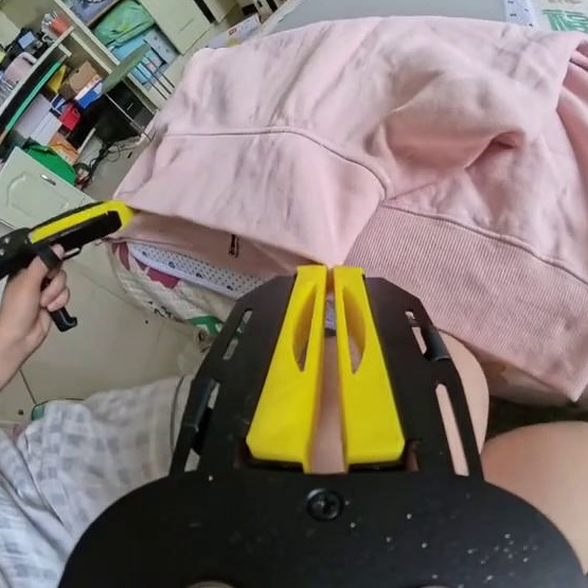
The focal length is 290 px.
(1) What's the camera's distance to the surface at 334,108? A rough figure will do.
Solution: I'd say 10 inches.
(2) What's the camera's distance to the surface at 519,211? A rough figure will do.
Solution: I'd say 7 inches.
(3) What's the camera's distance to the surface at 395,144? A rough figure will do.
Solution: I'd say 8 inches.
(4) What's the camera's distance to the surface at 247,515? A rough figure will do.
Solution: I'd say 2 inches.
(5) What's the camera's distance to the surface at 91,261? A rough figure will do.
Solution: I'd say 61 inches.
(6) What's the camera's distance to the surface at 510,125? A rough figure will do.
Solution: I'd say 6 inches.
